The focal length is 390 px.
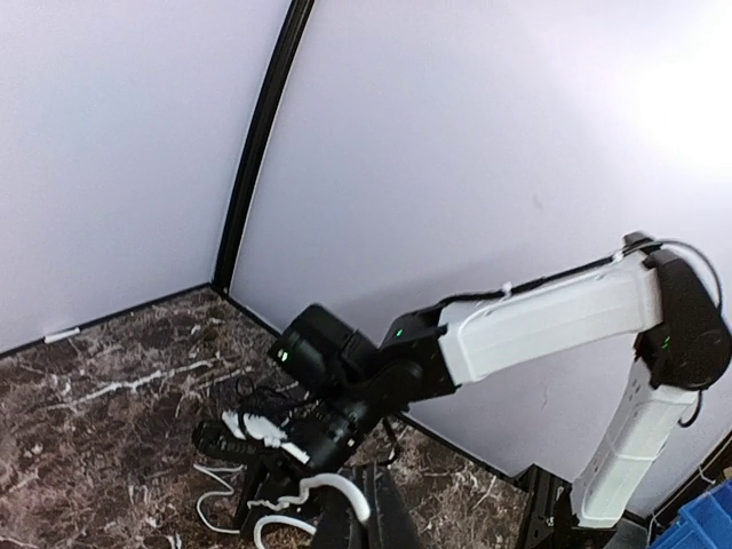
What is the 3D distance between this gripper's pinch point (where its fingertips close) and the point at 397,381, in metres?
0.221

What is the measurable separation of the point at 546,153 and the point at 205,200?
0.586m

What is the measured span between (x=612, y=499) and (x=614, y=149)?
1.432ft

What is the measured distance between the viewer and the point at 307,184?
69.0 centimetres

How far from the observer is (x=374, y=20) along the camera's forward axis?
0.556 m

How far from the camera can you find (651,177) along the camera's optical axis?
1.389 ft

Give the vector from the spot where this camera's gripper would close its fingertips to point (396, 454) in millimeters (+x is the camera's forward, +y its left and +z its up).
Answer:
(406, -52, -190)

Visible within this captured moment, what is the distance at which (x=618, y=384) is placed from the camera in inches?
19.99

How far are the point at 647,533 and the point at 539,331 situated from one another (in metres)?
0.611

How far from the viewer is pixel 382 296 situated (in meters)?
0.664

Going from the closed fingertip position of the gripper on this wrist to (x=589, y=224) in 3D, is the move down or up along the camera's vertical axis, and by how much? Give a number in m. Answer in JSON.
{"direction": "up", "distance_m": 0.126}

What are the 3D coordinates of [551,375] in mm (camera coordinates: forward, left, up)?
(555, -309, -158)

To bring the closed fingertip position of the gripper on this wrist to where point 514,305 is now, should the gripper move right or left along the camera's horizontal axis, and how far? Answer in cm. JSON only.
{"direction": "right", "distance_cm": 11.7}

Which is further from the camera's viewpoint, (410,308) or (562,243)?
(410,308)

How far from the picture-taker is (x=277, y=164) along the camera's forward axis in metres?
0.711

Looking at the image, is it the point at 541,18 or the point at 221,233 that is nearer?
the point at 541,18

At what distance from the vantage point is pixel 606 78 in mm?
418

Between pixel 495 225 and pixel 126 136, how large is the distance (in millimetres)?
556

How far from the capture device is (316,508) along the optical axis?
31.5 centimetres

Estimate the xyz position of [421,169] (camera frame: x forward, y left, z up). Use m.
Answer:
(0.584, -0.100, 0.163)

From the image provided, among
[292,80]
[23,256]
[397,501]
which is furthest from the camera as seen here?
[292,80]

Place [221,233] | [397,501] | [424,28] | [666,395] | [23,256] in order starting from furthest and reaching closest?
[221,233]
[424,28]
[23,256]
[666,395]
[397,501]

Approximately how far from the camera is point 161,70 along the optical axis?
1.535 ft

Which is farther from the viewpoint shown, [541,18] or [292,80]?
[292,80]

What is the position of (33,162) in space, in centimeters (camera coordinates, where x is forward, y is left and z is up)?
(36.6, 41.0, 14.3)

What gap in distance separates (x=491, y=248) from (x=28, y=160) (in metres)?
0.653

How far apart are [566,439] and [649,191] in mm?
418
